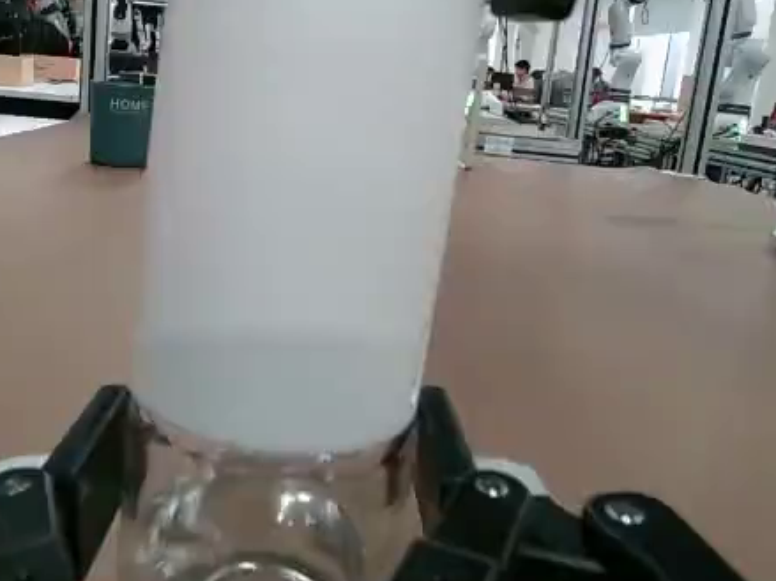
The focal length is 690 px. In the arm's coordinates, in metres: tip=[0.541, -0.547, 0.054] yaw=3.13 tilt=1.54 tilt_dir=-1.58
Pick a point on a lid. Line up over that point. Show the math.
Lid: at (311, 92)
Going straight down, the gripper lands: below the image
Offset right in the image ≈ 0.003 m
Offset up in the image ≈ -0.032 m, ignoring height (the point only appears above the landing spot because of the viewpoint)
Image right, in the arm's axes = (cos(yaw), sin(yaw)) = (cos(3.13), sin(3.13)) = (-1.000, 0.012)
Image up, in the arm's axes = (-sin(yaw), cos(yaw)) = (-0.012, -1.000)
Move = offset right * image right + offset up * image up = 0.003 * (-1.000, 0.012) + (-0.032) * (-0.012, -1.000) = (-0.003, 0.032) m
New position = tip + move = (0.541, -0.547) + (-0.003, 0.032) = (0.538, -0.515) m
Length of the move = sqrt((-0.003)^2 + 0.032^2) = 0.032 m
Lined up already (within 0.02 m)? 0.032 >= 0.02, so no
